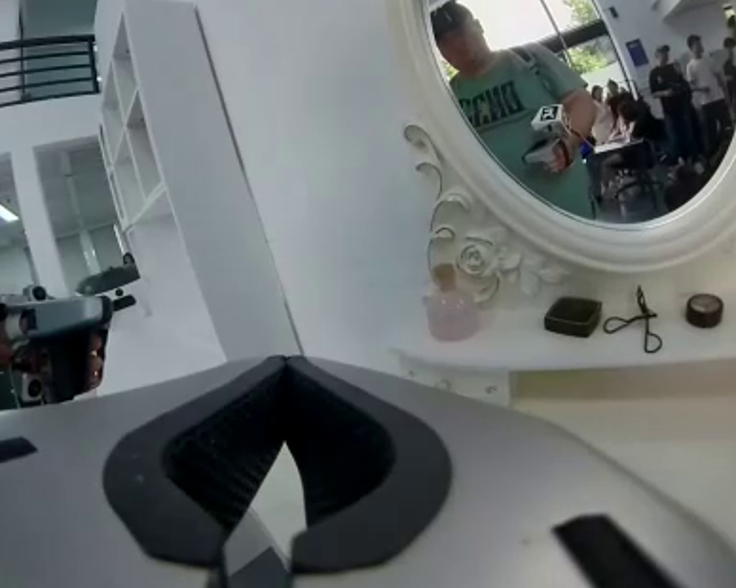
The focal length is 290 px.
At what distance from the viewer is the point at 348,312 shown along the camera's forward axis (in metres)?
0.737

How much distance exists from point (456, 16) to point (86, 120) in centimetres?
337.4

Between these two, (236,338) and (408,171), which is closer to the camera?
(408,171)

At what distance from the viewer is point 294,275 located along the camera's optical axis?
806 mm

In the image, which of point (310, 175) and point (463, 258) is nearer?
point (463, 258)

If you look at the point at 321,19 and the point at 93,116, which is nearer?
the point at 321,19

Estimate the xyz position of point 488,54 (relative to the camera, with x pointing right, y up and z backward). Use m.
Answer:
(0.199, 0.323, -0.327)

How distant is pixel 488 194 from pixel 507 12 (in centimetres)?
26.6

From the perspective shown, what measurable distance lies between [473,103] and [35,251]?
317.8 cm

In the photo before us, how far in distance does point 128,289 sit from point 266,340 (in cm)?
145.5

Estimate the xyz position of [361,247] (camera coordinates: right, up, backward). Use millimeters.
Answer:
(-12, 100, -627)

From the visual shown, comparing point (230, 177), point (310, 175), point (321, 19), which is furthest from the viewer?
point (230, 177)

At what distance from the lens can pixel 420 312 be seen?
61.4cm

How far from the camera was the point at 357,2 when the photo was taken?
0.356 metres

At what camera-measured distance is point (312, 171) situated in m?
0.607

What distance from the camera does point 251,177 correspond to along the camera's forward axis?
0.737m

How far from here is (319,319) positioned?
82.1 centimetres

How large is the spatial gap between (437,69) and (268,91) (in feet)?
1.453

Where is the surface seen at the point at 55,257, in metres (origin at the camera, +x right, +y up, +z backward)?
(-2.705, 0.153, -1.581)

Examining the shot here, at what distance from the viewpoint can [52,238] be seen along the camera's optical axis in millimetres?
1531

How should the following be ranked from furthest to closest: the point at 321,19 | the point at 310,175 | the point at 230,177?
the point at 230,177
the point at 310,175
the point at 321,19

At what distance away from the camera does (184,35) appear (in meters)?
0.533

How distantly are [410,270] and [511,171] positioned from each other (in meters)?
0.261
